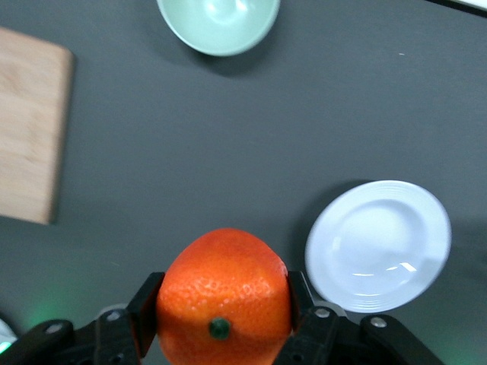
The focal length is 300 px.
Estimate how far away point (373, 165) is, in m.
0.442
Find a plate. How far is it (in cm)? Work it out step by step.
Position in the image: (377, 245)
Endpoints: (307, 270), (449, 222)
Apparent size = sqrt((449 - 307)^2 + (270 - 222)^2) = 150 px
True size: about 22.4 cm
Distance from the camera = focal length * true size / apparent size = 300 * 22.4 / 150 = 44.8 cm
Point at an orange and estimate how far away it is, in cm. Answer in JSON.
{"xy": [224, 307], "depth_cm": 12.1}
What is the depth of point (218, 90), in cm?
39.7
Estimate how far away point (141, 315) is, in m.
0.120
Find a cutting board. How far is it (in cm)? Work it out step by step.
Position in the image: (36, 66)
Endpoints: (36, 39), (36, 222)
Apparent size = 222 - 39 = 183 px
True size: about 24.1 cm
Distance from the camera = focal length * true size / apparent size = 300 * 24.1 / 183 = 39.5 cm
